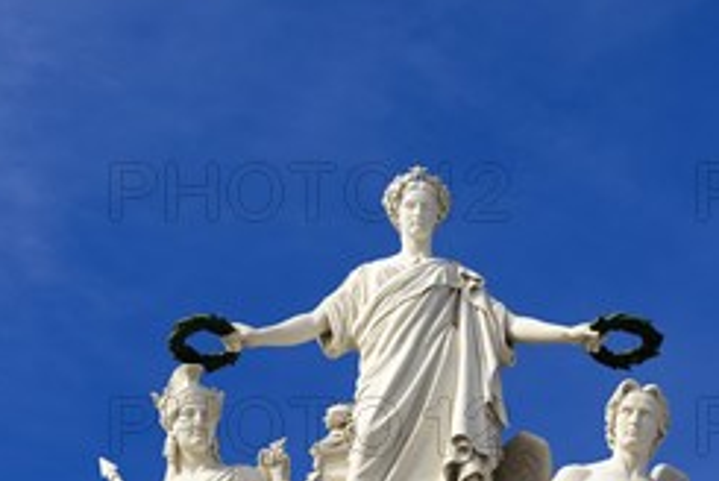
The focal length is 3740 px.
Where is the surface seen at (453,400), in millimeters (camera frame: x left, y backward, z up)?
(-823, -32764, -1402)

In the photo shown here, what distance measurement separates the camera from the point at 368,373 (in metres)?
33.2

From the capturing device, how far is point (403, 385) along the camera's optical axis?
32.9 meters

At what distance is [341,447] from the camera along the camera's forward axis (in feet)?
107

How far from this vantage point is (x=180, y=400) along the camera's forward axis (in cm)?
3254

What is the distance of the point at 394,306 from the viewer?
33557 mm

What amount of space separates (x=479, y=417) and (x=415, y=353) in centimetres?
97

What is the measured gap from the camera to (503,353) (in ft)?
109

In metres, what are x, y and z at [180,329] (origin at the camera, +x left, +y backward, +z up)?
(1.59, -33.17, -0.79)

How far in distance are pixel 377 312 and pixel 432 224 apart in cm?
129

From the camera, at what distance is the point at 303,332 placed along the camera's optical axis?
3375 centimetres

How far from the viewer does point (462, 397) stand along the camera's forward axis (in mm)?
32701

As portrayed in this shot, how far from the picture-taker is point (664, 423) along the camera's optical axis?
3253cm

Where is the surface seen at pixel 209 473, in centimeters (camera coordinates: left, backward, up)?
(129, -3215, -201)

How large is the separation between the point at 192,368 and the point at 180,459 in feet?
3.21
